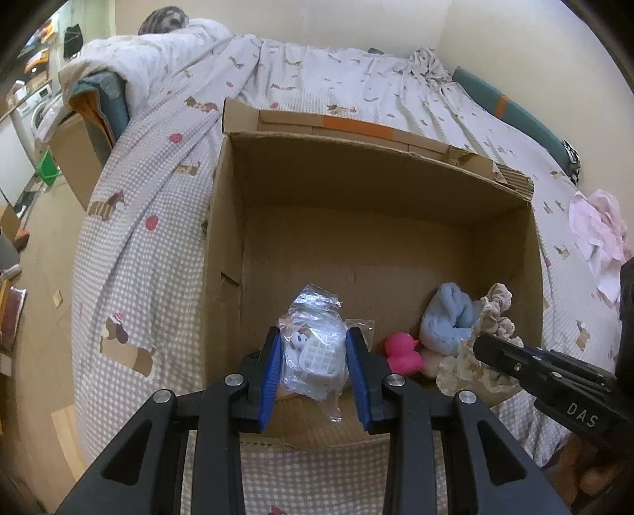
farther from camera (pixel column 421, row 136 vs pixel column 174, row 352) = Pixel column 421, row 136.
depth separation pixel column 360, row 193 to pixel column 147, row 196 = 7.1 cm.
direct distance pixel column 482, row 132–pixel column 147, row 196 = 100.6 cm.
